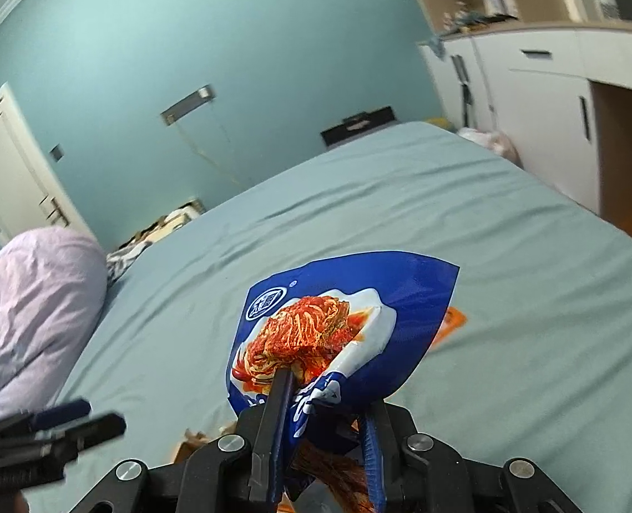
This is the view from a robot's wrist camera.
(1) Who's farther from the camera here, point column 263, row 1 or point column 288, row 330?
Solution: point column 263, row 1
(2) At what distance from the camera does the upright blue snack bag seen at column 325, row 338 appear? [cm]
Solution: 9.6 cm
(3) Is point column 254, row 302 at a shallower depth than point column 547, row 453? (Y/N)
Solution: Y
